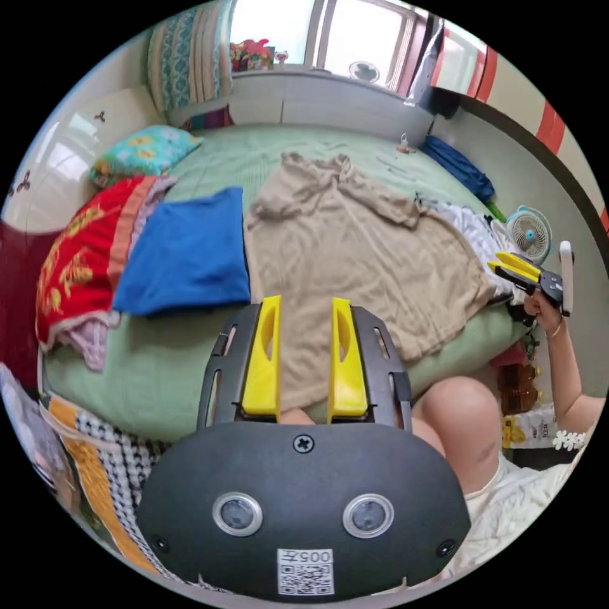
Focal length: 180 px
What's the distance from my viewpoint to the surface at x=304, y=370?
approx. 29.0 cm
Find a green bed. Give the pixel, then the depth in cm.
x=165, y=374, 25.1 cm
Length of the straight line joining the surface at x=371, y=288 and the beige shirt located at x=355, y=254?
approx. 9.0 cm
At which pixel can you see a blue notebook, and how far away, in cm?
There isn't a blue notebook in this view.
